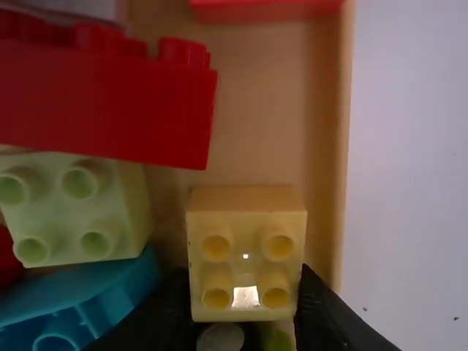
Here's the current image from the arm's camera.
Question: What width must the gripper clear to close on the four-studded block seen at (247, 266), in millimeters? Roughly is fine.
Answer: roughly 31 mm

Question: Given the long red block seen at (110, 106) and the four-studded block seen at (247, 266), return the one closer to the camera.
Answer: the long red block

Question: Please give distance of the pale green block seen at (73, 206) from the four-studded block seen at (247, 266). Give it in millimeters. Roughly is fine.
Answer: roughly 48 mm

